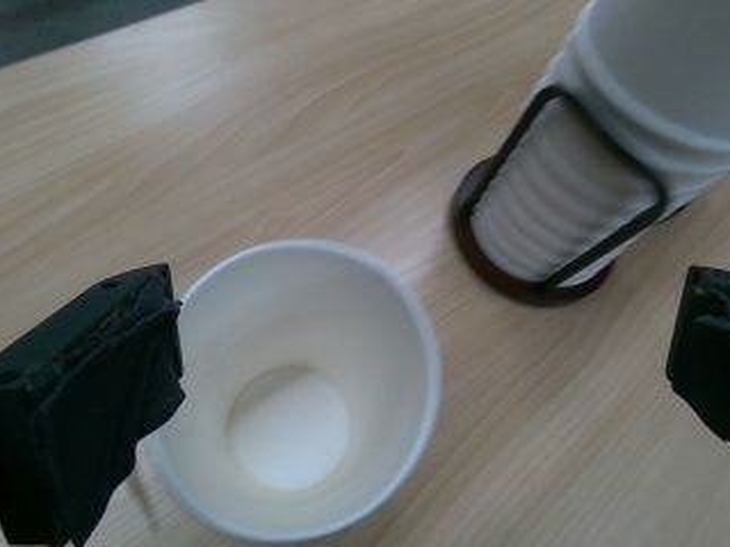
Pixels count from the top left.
Point [598, 427] — depth, in cm? Answer in a sentence. The estimated depth of point [598, 427] from the camera is 26.6 cm.
Tell me how far into the scene point [544, 96] sits, measured from the camera. In cm, please. Answer in a sentence. Looking through the camera, point [544, 96] is about 20.3 cm away.
Determine the distance from point [306, 363] to point [598, 427]. In cm, please. Answer in a sentence. Point [598, 427] lies at a distance from point [306, 363] of about 16.2 cm.
Estimate the camera's range to point [213, 55]. In cm, please. Answer in a sentence. The camera sees point [213, 55] at a depth of 34.1 cm.
